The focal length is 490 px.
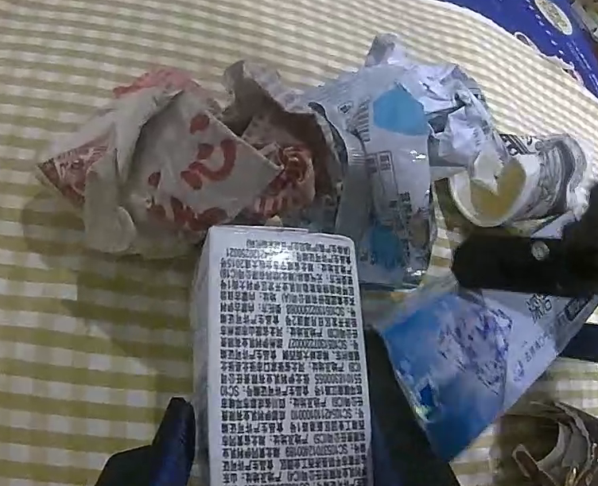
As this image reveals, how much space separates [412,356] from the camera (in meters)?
0.137

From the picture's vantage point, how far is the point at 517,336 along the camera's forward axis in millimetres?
150

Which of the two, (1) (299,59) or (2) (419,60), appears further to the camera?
(2) (419,60)

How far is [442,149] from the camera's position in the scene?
0.619 ft

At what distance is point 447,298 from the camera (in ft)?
0.500

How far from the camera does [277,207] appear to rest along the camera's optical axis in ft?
0.408

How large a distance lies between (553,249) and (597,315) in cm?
17.4

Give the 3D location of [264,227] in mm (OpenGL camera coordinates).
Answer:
(-8, 4, -116)

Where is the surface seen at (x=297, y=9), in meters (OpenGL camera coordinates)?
(0.000, 0.132, -0.254)

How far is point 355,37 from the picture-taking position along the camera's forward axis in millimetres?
265

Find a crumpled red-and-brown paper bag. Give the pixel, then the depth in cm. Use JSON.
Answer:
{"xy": [180, 172], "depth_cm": 11.5}

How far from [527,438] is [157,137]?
0.197 metres

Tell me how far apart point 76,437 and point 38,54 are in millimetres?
151

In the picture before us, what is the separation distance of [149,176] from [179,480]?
7.1 centimetres

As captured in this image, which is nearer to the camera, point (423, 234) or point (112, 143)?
point (112, 143)

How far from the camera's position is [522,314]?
155mm

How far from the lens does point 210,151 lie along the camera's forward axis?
11.6cm

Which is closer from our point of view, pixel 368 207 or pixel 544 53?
pixel 368 207
